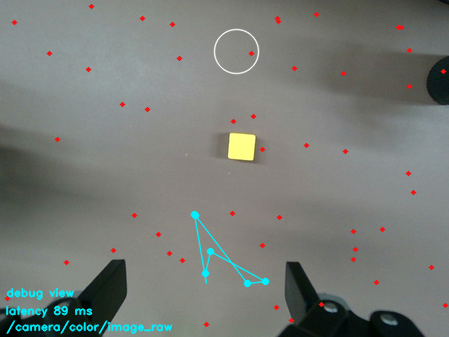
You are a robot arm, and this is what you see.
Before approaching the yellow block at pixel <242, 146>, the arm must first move forty-six millimetres right and sixty-two millimetres up.
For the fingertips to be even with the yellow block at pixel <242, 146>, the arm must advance three hundred seventy-nine millimetres.
